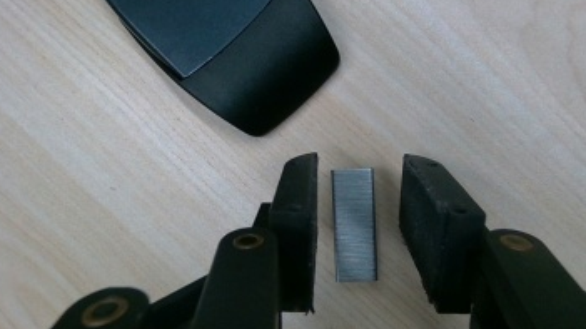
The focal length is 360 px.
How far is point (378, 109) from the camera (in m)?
0.117
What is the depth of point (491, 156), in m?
0.114
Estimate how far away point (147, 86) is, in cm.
12.4
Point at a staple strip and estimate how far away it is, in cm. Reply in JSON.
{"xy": [354, 222], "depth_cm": 9.5}
